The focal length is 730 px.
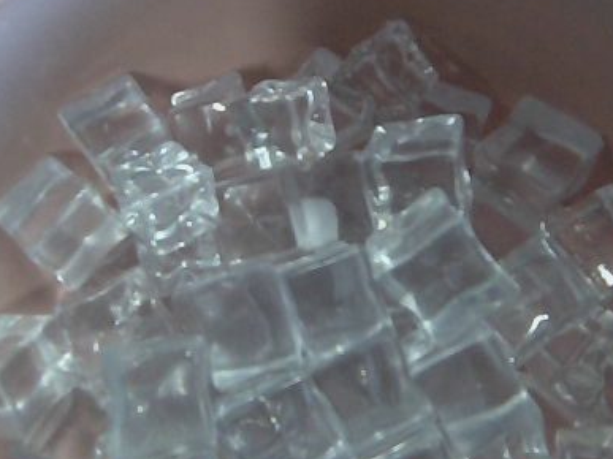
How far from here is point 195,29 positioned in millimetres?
172

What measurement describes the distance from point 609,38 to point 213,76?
0.097m

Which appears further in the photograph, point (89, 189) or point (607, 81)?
point (89, 189)

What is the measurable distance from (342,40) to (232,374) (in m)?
0.087

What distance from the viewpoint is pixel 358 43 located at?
185 mm

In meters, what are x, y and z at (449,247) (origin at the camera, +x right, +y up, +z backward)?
(0.032, -0.004, -0.167)

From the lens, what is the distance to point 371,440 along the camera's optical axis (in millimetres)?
167

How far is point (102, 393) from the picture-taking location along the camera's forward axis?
18.5cm

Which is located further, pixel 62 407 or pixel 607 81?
pixel 62 407

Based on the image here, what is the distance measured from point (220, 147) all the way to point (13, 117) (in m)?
0.048

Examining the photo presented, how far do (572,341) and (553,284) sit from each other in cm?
1.5

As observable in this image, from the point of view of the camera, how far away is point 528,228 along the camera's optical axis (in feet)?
0.589

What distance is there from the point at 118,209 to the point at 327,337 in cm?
6.2

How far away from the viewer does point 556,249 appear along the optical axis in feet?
0.579

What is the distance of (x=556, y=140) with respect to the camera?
0.588 ft

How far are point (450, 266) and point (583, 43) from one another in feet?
0.184

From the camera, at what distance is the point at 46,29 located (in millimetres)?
149

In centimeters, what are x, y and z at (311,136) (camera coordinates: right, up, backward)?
(0.1, 2.3, -17.8)

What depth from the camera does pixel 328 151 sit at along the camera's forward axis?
0.179 meters

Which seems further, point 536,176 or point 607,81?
point 536,176

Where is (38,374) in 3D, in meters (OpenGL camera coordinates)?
(-0.066, -0.036, -0.183)
